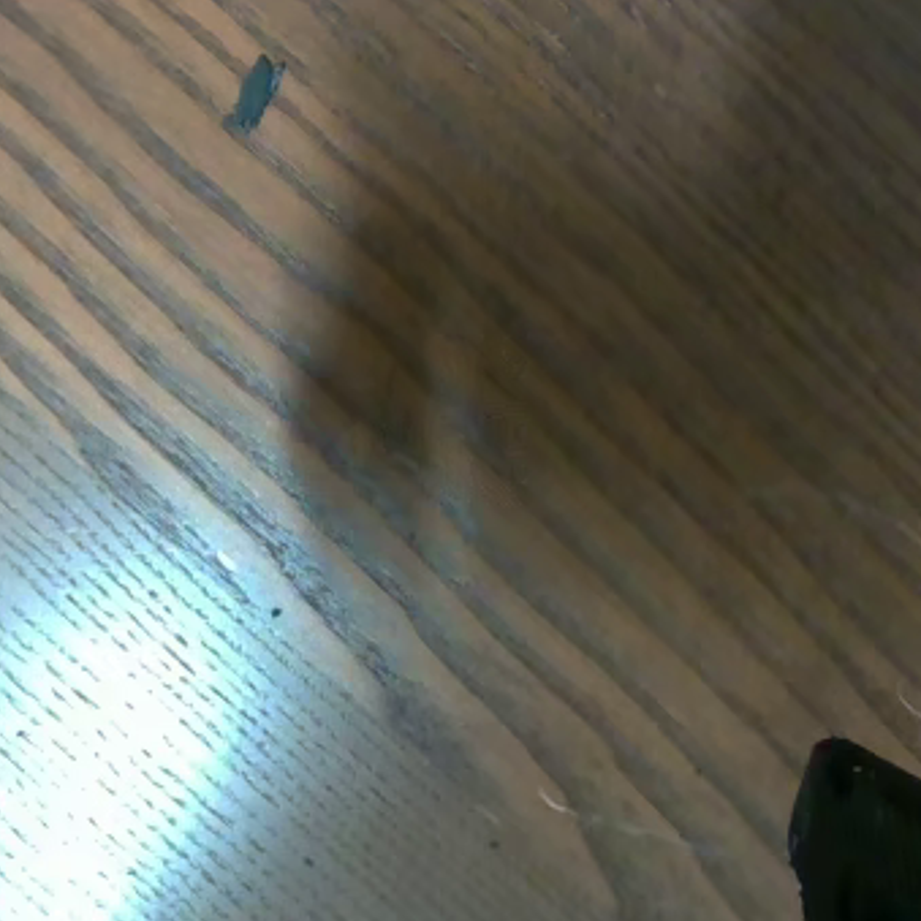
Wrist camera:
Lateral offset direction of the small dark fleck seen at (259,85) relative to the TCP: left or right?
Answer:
Left.
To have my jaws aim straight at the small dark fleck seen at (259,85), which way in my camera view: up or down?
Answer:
Up.
